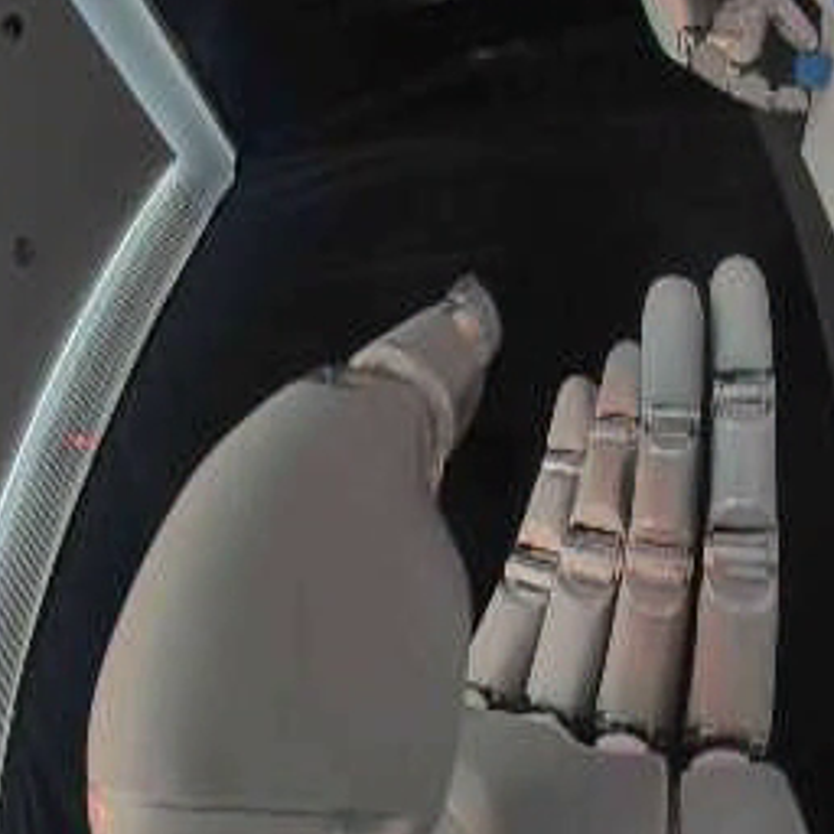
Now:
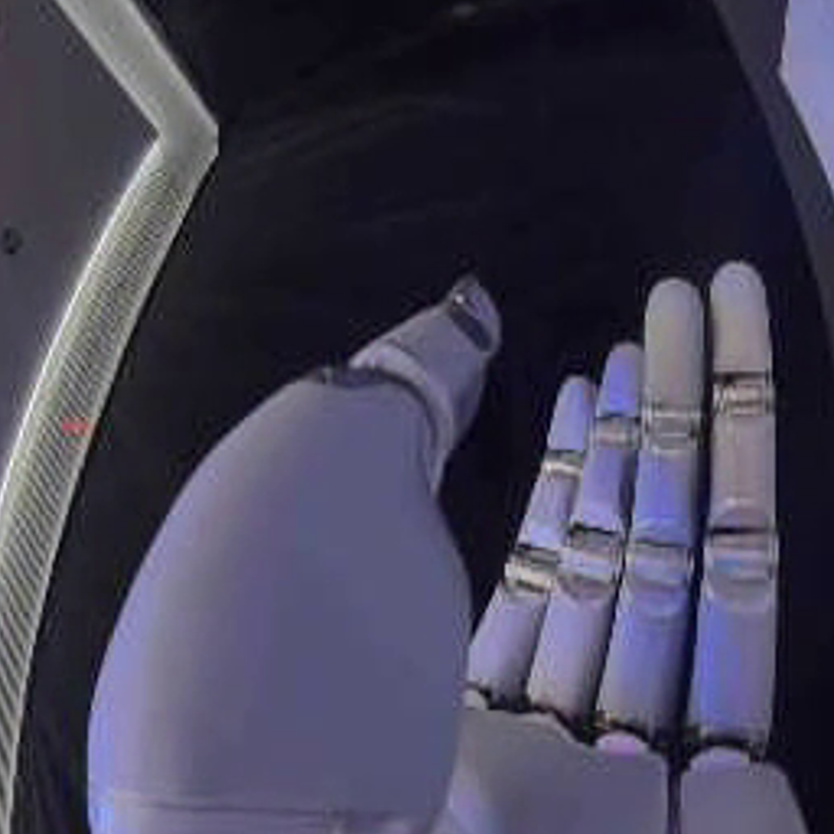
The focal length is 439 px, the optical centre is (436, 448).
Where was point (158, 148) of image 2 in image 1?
[174, 170]
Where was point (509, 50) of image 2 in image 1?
[527, 100]
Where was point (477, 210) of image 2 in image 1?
[489, 262]
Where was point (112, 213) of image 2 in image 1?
[126, 231]
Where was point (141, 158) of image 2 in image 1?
[158, 179]
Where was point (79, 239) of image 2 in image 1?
[92, 254]
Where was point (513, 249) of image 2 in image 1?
[524, 305]
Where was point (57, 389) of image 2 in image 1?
[62, 402]
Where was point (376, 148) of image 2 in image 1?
[391, 190]
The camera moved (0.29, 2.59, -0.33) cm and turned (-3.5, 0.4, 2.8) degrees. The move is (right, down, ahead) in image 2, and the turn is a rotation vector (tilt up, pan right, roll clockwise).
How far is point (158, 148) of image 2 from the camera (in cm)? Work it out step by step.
Same point in image 1: (174, 170)
Lens distortion: too large to triangulate
Depth by eye ≈ 125.1 cm
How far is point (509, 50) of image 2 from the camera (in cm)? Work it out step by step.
Same point in image 1: (527, 100)
Lens distortion: too large to triangulate
Depth by eye ≈ 85.7 cm
